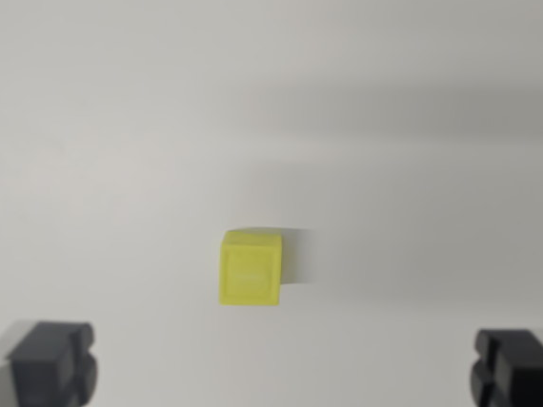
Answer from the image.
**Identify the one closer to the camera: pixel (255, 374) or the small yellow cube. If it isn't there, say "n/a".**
The small yellow cube.

